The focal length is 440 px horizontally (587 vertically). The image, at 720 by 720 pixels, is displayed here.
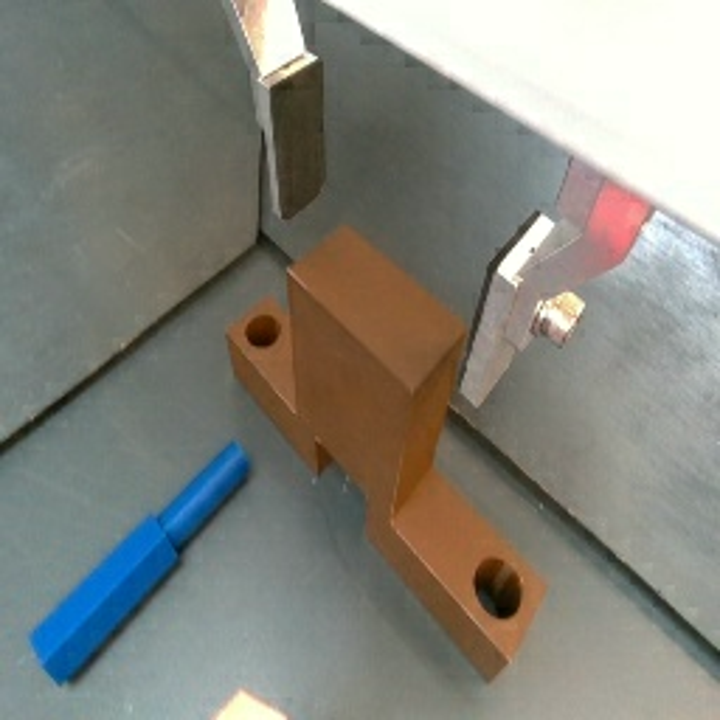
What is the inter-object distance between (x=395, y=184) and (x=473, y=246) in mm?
58

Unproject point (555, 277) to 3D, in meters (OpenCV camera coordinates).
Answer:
(0.047, -0.015, 0.101)

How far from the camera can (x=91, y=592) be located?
7.13 inches

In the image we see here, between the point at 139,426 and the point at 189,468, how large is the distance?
38 mm

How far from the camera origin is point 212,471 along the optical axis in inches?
8.41

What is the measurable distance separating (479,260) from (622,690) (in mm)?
165

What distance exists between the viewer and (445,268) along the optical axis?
0.824 feet

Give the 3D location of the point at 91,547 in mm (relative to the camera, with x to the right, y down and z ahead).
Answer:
(-126, 67, 211)

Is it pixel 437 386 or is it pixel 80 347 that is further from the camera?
pixel 80 347

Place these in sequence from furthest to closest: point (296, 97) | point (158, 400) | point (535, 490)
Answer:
point (158, 400) > point (535, 490) > point (296, 97)

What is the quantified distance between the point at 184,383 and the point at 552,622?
21.6 centimetres

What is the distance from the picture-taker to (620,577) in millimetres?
213

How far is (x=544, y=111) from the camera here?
0.228 ft

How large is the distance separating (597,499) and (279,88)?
0.197 metres

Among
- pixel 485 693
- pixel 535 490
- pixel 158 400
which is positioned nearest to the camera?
pixel 485 693

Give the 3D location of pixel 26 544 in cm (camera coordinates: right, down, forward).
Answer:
(-15.7, 6.6, 21.0)

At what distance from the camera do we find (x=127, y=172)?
10.37 inches

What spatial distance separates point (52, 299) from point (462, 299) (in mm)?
228

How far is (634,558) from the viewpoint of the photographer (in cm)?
20.4

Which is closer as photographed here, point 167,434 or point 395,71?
point 167,434

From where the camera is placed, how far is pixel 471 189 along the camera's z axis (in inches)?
9.60

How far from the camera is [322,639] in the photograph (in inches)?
7.68

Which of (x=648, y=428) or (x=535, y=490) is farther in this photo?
(x=535, y=490)
